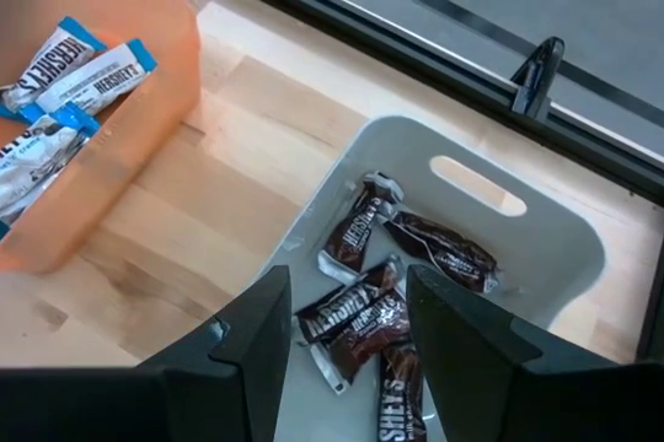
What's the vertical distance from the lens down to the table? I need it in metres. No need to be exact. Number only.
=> 0.25
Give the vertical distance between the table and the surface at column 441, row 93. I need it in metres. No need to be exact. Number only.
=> 0.00
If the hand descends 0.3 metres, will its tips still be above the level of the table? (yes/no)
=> No.
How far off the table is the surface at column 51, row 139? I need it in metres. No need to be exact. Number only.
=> 0.03
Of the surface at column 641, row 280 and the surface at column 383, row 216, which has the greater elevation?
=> surface at column 383, row 216
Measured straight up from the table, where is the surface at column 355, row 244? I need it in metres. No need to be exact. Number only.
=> 0.02
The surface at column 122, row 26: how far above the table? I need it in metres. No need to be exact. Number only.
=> 0.02
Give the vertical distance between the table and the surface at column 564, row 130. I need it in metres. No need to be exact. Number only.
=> 0.02
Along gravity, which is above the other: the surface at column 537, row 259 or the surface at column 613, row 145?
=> surface at column 537, row 259
